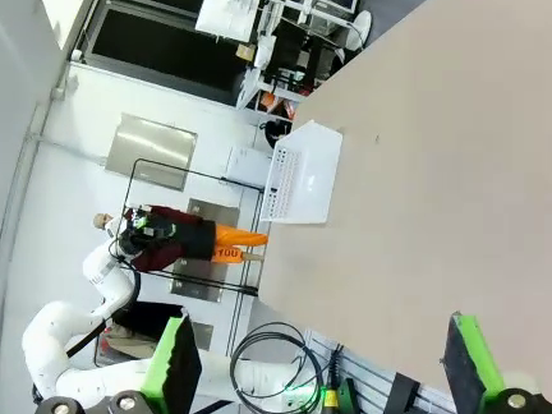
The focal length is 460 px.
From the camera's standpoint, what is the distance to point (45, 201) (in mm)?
4024

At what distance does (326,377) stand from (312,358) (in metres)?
0.066

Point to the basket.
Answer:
(303,174)

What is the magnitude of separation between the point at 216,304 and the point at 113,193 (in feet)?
4.725

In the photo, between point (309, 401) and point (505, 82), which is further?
point (309, 401)

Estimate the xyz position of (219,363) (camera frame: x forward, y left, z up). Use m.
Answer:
(1.055, 0.139, -0.369)

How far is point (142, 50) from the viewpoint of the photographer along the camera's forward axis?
4337 millimetres

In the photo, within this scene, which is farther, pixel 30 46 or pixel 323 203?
pixel 30 46

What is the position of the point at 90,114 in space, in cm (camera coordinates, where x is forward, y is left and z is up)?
(418.4, 180.5, 87.0)

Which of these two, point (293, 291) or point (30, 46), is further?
point (30, 46)

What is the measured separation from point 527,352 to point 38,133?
4.432 m

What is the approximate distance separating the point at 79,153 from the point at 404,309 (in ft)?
13.572

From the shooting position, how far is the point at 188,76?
14.627ft

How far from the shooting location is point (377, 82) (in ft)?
2.761

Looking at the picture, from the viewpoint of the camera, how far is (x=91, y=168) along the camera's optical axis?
4.166 m

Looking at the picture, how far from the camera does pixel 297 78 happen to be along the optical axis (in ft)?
10.761

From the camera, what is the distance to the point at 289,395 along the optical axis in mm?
1051

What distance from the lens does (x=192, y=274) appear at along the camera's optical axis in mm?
4349
